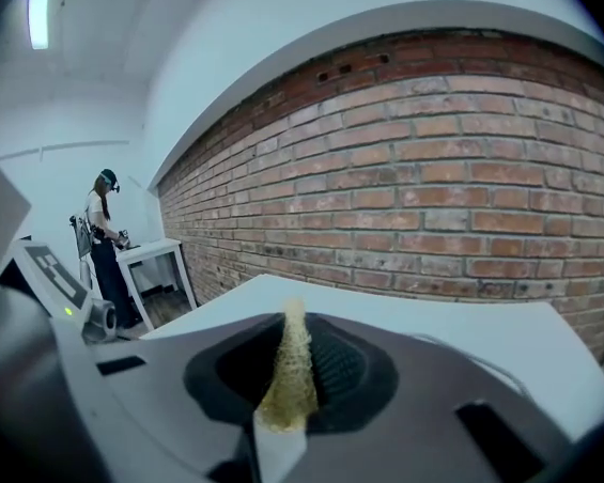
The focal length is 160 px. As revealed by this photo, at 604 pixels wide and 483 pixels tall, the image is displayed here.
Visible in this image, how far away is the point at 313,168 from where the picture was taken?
468 mm

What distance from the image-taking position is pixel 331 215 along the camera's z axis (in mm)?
476

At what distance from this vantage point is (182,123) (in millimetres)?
626

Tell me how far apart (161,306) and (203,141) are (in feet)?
6.276

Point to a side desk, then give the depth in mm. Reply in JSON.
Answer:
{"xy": [152, 250], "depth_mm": 1103}

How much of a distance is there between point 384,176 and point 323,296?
0.338 meters

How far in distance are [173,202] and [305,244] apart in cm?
143.6

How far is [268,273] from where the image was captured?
692 mm

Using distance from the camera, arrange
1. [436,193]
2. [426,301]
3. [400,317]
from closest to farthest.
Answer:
[400,317] < [426,301] < [436,193]

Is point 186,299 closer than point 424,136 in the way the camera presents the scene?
No

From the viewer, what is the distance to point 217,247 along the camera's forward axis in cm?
89.8

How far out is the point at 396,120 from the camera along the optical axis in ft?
1.027

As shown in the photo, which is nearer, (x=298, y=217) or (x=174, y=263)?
(x=298, y=217)

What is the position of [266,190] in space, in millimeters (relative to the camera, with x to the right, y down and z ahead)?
(-134, -193, 588)

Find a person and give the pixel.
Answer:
(103,244)

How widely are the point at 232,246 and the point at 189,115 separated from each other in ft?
2.342

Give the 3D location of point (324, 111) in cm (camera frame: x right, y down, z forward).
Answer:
(7.0, -38.8, 39.9)

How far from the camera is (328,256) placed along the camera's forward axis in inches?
20.29

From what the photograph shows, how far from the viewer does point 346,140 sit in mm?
394
